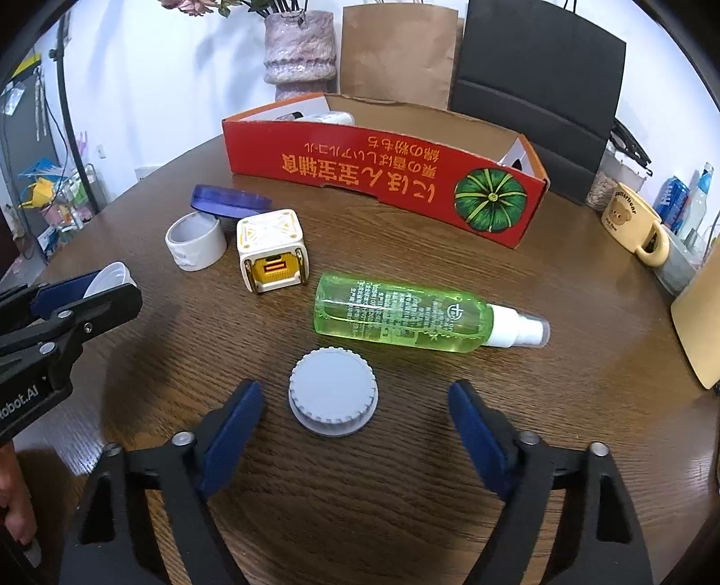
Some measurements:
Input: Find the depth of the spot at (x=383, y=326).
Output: 4.8 inches
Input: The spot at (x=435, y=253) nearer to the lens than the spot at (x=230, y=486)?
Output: no
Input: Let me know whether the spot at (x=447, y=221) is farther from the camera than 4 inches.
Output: yes
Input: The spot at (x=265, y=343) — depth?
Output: 5.6 inches
